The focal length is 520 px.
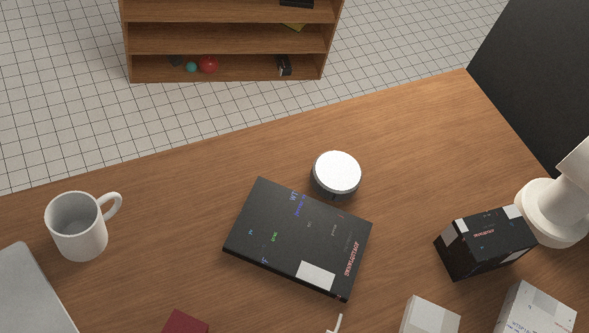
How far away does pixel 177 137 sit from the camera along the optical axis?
1774mm

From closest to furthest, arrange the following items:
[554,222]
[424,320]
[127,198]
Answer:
[424,320] → [127,198] → [554,222]

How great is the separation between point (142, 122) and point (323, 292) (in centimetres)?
120.3

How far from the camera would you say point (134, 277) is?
2.451 ft

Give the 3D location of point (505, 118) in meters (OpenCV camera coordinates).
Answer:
(0.435, -0.100, 1.077)

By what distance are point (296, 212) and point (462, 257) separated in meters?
0.262

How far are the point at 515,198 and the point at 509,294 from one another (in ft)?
0.629

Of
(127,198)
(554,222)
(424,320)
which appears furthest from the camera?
(554,222)

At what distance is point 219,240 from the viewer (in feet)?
2.622

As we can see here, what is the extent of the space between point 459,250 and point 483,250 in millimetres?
37

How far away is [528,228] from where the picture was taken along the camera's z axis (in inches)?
31.66

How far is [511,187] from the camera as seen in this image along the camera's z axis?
0.949 meters

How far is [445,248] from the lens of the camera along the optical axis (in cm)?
82.7

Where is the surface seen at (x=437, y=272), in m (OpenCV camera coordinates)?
(0.227, 0.170, 0.831)

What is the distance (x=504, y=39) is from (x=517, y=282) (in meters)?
0.481

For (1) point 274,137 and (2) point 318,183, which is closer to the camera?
(2) point 318,183

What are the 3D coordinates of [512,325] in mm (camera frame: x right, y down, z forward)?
(317, 232, 761)

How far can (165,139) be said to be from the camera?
176.2 centimetres

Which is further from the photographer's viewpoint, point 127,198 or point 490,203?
point 490,203

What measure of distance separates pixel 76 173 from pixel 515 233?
4.363ft

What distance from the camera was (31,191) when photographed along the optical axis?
31.15 inches

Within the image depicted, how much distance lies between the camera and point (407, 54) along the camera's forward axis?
2188mm
